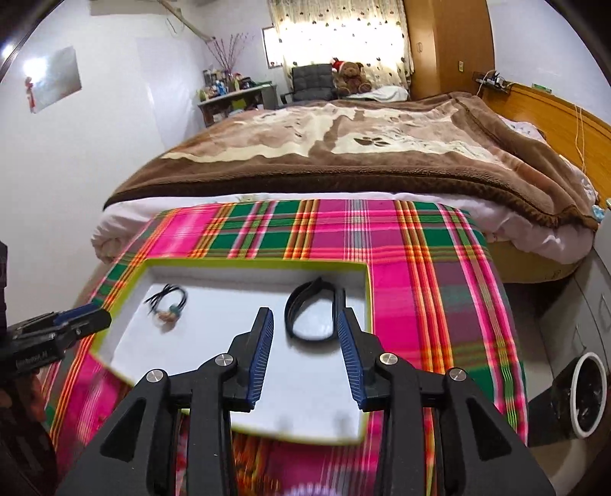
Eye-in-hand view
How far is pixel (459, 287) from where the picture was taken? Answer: Roughly 20.4 centimetres.
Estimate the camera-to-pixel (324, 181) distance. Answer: Roughly 45.7 centimetres.
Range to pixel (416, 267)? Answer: Roughly 23.2 centimetres.
